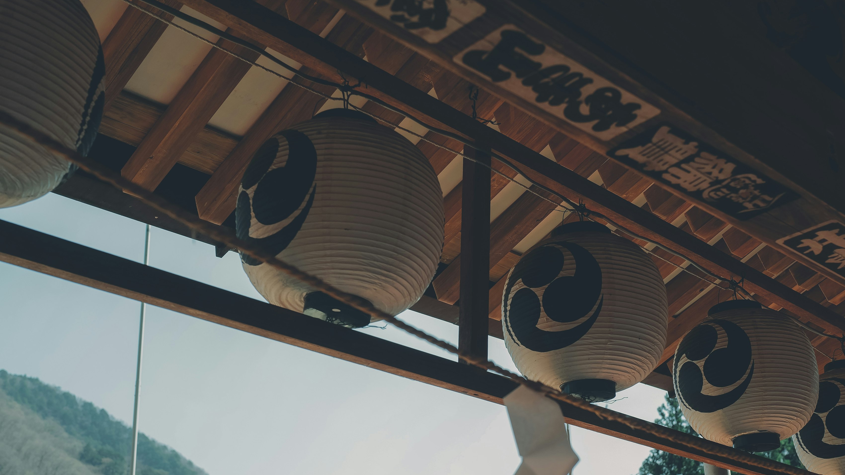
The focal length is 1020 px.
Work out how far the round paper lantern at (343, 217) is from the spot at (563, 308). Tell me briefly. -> ~51 cm
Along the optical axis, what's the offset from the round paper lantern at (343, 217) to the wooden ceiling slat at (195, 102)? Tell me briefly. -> 43 cm behind.
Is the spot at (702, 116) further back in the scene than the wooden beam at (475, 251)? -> Nope
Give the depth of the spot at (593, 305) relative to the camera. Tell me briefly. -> 192 cm, roughly.
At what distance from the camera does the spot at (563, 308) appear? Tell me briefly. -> 193 cm, roughly.
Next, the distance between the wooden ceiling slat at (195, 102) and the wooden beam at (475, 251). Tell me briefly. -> Just about 65 cm.
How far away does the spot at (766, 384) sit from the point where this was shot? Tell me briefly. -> Somewhere near 218 cm.
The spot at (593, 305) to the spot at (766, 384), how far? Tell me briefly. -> About 51 cm, straight-line.
